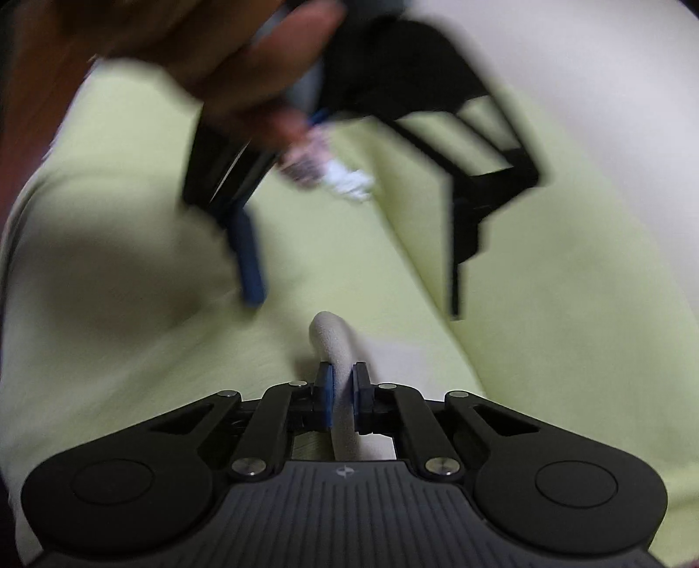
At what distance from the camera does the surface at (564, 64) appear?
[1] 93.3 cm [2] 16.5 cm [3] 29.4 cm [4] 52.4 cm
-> [4]
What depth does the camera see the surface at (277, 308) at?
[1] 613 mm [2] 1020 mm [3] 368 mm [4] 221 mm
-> [4]
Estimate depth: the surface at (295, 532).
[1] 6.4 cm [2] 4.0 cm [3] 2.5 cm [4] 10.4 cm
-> [2]
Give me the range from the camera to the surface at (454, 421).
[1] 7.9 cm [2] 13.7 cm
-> [1]
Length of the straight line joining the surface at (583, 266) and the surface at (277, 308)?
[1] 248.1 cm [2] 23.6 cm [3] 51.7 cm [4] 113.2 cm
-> [3]
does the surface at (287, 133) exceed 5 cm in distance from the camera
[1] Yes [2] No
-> [1]
